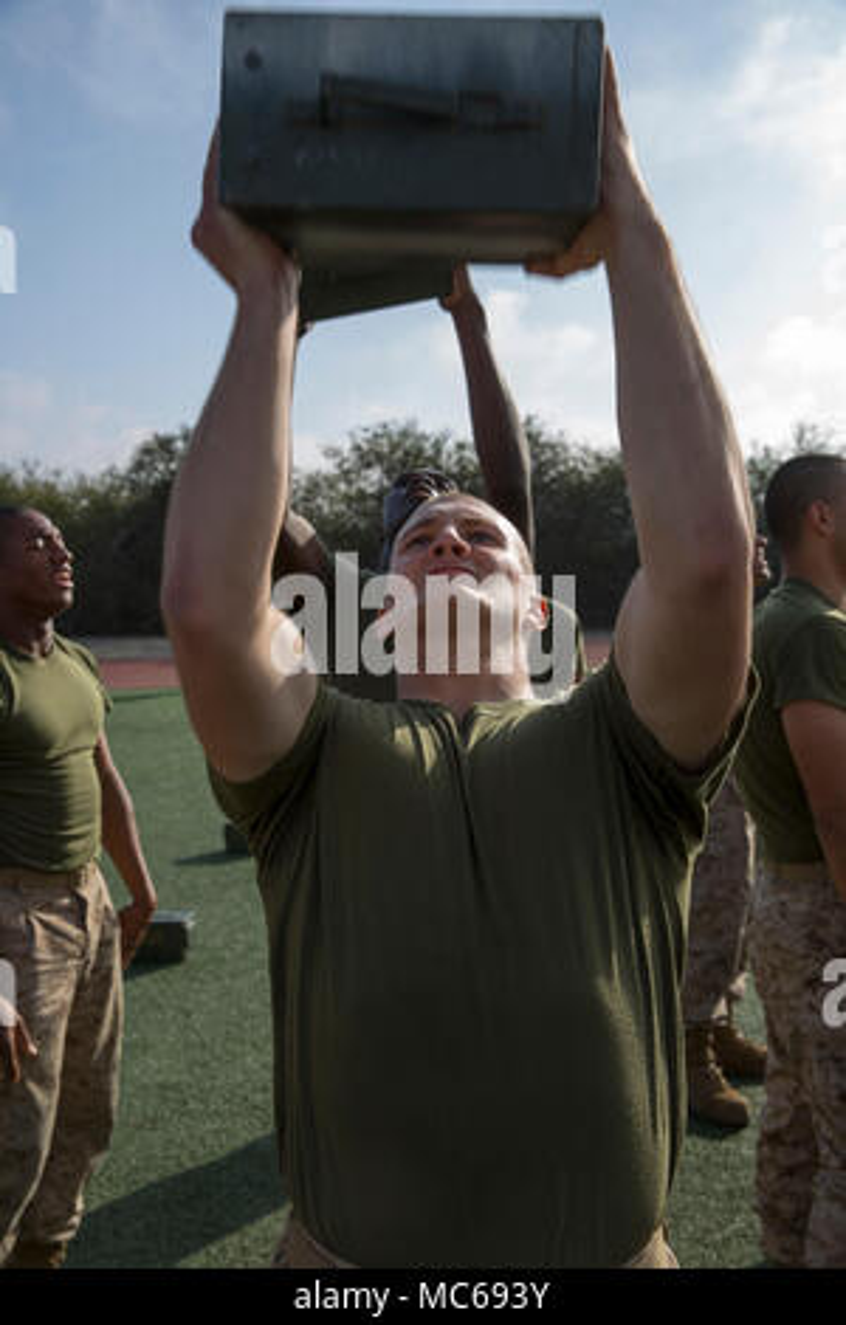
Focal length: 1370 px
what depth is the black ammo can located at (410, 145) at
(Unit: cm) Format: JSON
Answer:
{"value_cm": 104.6}
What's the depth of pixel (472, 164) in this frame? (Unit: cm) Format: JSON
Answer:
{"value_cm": 104.8}
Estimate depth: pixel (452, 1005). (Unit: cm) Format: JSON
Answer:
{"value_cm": 117.0}
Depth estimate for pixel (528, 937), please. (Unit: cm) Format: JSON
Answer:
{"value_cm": 118.5}
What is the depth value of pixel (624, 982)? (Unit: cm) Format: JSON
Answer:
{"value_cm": 120.5}
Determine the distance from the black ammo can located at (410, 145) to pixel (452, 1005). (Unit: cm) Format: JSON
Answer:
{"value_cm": 70.2}
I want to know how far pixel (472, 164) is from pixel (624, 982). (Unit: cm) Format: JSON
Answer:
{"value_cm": 69.7}
